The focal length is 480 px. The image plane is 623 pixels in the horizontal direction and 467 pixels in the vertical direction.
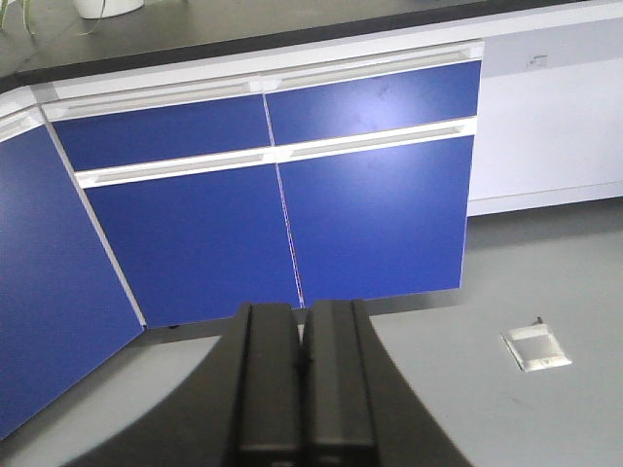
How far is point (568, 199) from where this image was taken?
1.443 m

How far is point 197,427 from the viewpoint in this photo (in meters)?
0.070

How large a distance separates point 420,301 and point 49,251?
0.868 metres

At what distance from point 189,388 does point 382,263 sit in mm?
1048

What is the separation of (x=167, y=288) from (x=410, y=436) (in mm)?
1093

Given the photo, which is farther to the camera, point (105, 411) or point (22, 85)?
point (105, 411)

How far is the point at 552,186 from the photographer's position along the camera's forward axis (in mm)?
1417

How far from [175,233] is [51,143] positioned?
0.959 feet

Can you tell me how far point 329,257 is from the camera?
42.66 inches

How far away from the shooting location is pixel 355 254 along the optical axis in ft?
3.555

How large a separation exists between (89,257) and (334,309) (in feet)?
3.257

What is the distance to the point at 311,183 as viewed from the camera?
0.966 m

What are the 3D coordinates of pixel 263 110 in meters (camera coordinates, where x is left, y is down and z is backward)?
(0.072, -0.186, -0.872)

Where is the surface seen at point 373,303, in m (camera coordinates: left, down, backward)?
(-0.187, 0.241, -1.264)

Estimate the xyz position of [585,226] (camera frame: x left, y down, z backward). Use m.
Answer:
(-0.813, 0.041, -1.388)

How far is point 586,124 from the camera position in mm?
1297

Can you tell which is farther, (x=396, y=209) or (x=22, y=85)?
(x=396, y=209)

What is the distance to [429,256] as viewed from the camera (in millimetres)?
1104

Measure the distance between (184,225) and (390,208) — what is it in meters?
0.438

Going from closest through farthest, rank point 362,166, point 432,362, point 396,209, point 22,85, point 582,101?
point 22,85
point 362,166
point 396,209
point 432,362
point 582,101

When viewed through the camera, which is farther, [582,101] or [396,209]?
[582,101]

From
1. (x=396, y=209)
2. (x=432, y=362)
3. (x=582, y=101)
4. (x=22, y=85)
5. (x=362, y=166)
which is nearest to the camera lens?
(x=22, y=85)

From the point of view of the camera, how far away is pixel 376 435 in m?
0.071
